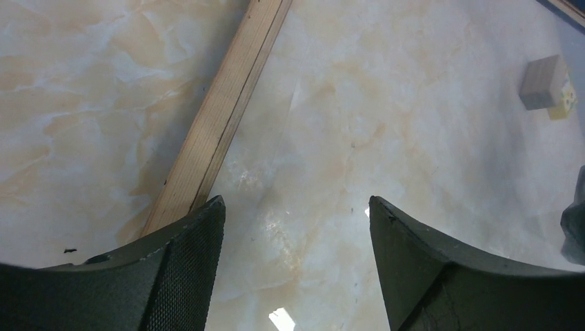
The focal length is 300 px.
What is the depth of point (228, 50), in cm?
16.4
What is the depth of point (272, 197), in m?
0.183
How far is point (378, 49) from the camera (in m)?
0.236
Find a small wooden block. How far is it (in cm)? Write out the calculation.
Position in the image: (545, 74)
Endpoints: (537, 108), (548, 57)
Size in pixels = √((548 - 537)² + (108 - 57)²) = 52 px
Real size ≈ 6.5 cm
Distance = focal length · real size / size in pixels = 300 · 6.5 / 52 = 37.5 cm
